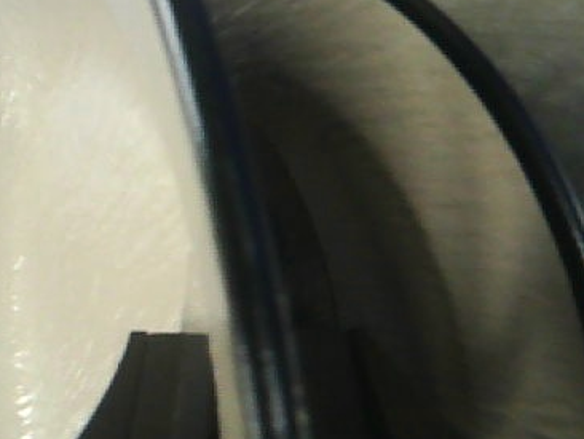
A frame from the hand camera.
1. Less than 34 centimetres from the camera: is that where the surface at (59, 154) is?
yes
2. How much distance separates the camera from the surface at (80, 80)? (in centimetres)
About 17.1 centimetres.
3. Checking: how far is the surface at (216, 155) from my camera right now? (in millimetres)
That's 74 millimetres.
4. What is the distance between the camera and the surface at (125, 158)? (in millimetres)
Approximately 162 millimetres.
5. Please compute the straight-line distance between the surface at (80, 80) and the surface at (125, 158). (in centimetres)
About 2.4 centimetres, straight-line.
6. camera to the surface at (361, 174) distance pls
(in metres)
It's 0.164 metres away.
